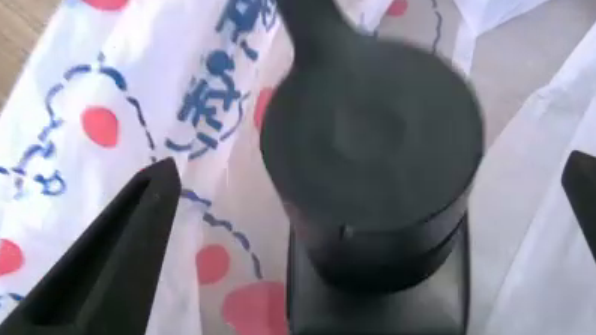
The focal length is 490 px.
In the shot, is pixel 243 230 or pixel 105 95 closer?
pixel 105 95

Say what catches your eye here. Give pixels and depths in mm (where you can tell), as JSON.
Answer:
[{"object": "bag", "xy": [152, 123], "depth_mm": 140}, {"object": "black bottle", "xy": [368, 214]}]

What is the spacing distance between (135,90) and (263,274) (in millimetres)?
94

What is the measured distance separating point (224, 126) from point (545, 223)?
0.12 metres

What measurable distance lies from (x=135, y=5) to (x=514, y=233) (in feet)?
0.47

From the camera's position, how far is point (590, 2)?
0.21 metres

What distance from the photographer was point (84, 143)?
0.412ft

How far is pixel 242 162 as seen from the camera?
0.685 ft

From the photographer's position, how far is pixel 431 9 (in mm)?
234

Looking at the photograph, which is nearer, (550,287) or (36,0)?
(550,287)

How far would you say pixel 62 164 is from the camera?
0.12 meters

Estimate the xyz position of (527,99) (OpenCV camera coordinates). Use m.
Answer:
(0.096, -0.028, 0.201)

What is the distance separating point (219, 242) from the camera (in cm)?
20.3

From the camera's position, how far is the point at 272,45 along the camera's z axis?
19.4cm

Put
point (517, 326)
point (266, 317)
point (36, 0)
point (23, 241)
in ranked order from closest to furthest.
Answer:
point (23, 241) → point (517, 326) → point (266, 317) → point (36, 0)

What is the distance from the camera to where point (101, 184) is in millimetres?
127

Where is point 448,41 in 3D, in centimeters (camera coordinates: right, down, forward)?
(7.0, -5.9, 22.7)

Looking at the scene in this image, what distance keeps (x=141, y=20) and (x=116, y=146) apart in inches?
1.37
